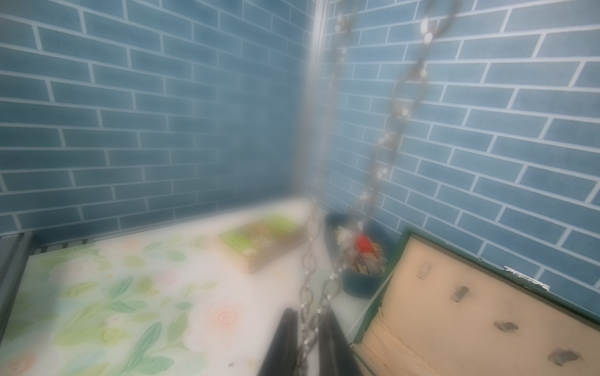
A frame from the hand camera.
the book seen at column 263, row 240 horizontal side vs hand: left
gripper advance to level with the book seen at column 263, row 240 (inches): 13
